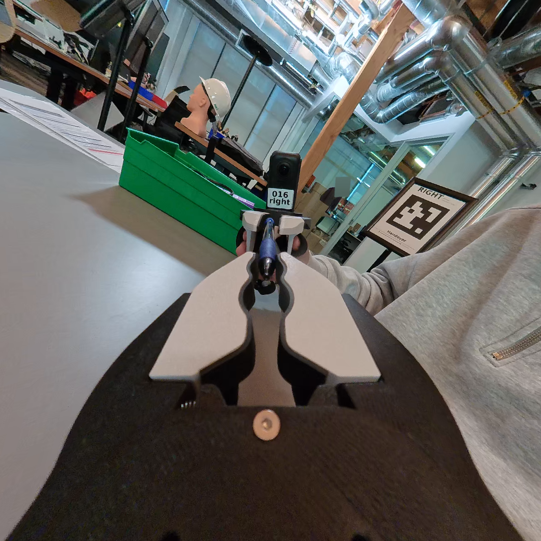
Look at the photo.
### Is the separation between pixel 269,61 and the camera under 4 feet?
No

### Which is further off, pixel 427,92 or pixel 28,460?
Pixel 427,92

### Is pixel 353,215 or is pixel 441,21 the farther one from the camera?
Pixel 353,215

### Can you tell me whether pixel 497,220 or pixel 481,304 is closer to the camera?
Pixel 481,304

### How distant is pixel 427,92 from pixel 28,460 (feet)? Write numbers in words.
Thirteen feet

